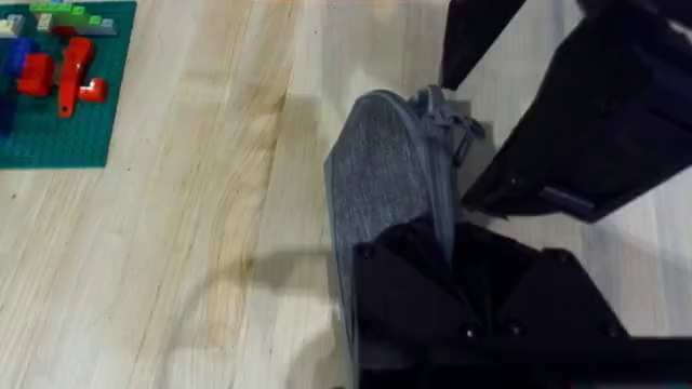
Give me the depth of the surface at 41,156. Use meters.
The camera is 0.307m from the surface at 41,156.
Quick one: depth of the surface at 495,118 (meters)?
Looks like 0.309m.
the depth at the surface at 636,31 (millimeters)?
Close to 120mm.
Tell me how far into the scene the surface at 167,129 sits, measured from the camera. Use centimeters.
The depth is 31.4cm.
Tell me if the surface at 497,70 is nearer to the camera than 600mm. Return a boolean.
true
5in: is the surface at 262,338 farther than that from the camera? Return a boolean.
true
